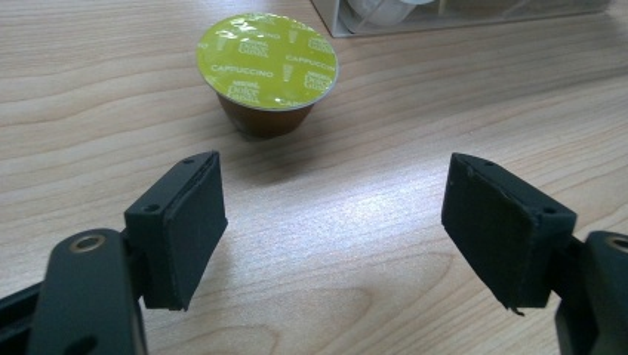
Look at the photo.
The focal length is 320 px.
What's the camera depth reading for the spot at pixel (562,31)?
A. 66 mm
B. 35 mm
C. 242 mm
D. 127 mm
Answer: C
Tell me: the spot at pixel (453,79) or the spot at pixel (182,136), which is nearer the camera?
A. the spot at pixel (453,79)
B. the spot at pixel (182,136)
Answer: B
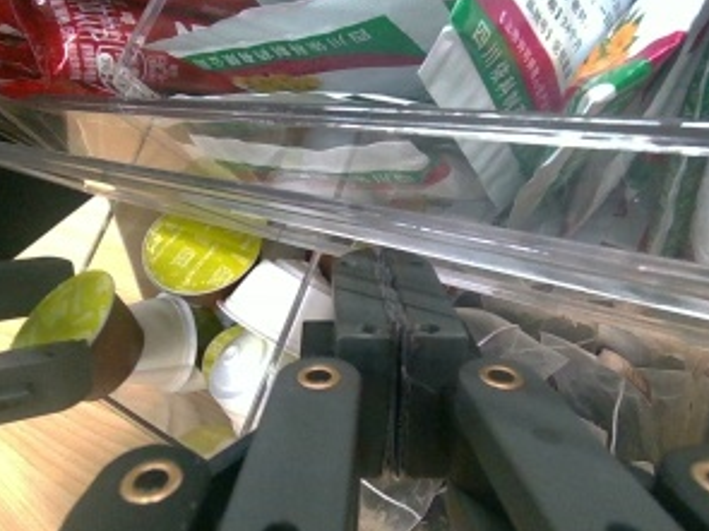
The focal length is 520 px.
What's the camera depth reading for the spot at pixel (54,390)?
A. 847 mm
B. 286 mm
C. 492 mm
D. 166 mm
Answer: D
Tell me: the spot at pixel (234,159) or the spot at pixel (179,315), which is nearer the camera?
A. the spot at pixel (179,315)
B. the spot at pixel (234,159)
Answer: B
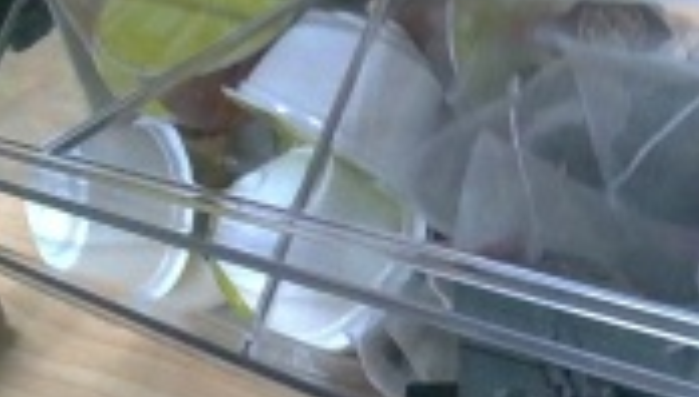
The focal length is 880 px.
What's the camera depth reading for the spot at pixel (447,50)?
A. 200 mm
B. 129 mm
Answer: A
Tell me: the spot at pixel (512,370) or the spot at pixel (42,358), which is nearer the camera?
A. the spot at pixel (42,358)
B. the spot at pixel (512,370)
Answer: B
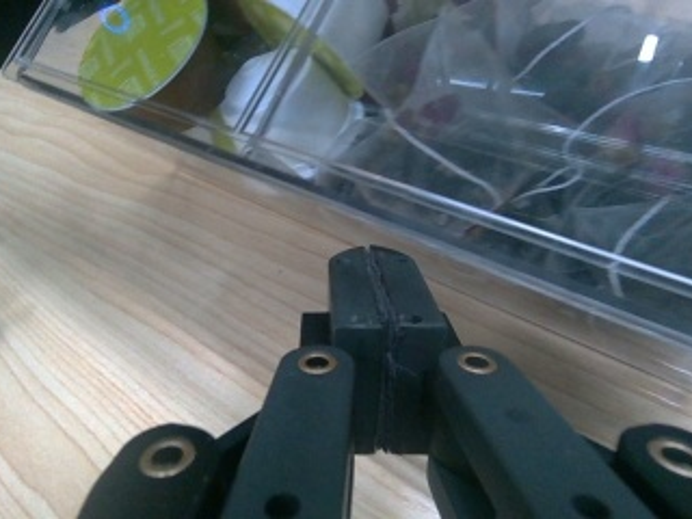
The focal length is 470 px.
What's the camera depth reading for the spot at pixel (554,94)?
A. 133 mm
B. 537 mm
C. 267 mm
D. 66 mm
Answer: A
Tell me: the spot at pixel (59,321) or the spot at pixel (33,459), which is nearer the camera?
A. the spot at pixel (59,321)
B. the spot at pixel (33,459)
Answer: B
